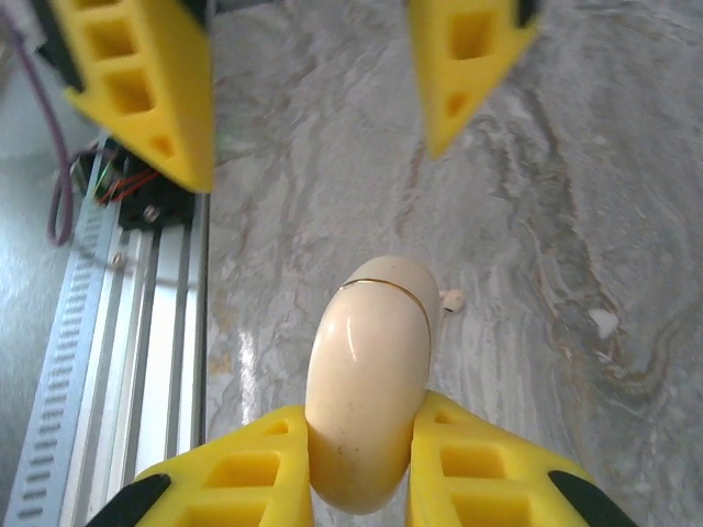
- Estimate the camera's range to the charging case @ 368,384. Report lengths in millimeters.
- 75 mm
- what is distance of the spot at 63,423 to the camera
Report lengths in millimeters.
- 317 mm
- Work out how much farther the spot at 28,366 lies from the camera than the spot at 341,500 does. Report lengths in millimeters.
- 265 mm
